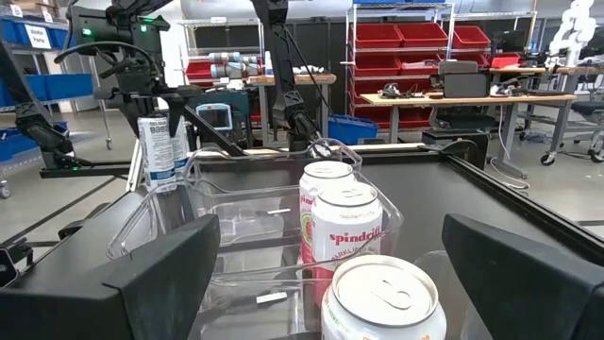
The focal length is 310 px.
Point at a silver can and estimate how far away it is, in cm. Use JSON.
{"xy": [380, 305], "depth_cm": 15.6}
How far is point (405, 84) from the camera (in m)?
2.76
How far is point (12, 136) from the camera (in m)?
2.56
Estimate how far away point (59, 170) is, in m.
0.71
